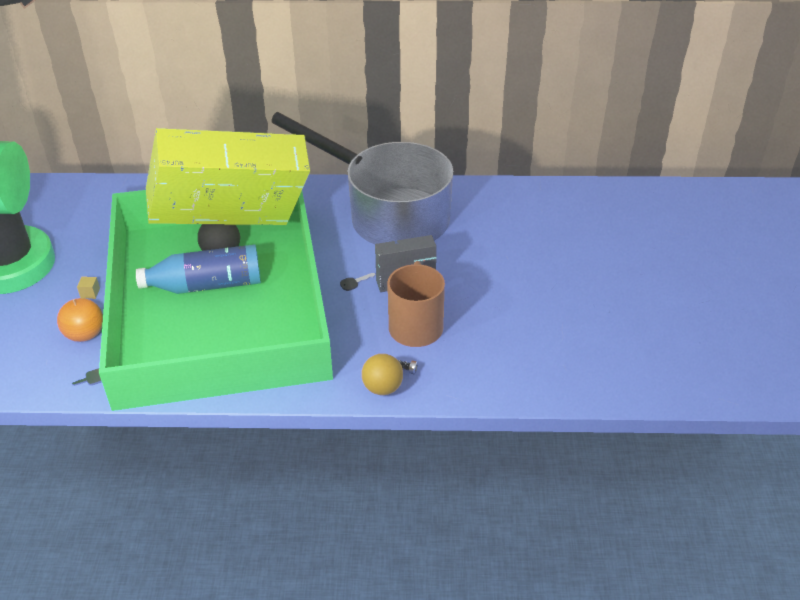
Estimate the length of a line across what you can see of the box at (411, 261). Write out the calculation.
Actual size: about 9.1 cm
Edges: (376, 268), (435, 258)
Apparent size = sqrt((435 - 376)^2 + (268 - 258)^2) = 60 px
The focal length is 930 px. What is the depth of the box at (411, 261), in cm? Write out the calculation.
Depth = focal length * actual size / apparent size = 930 * 9.1 / 60 = 141.1 cm
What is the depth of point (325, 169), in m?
1.897
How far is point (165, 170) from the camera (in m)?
1.279
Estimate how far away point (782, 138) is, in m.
1.823
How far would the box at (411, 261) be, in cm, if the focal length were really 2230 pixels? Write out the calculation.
Depth = focal length * actual size / apparent size = 2230 * 9.1 / 60 = 338.2 cm
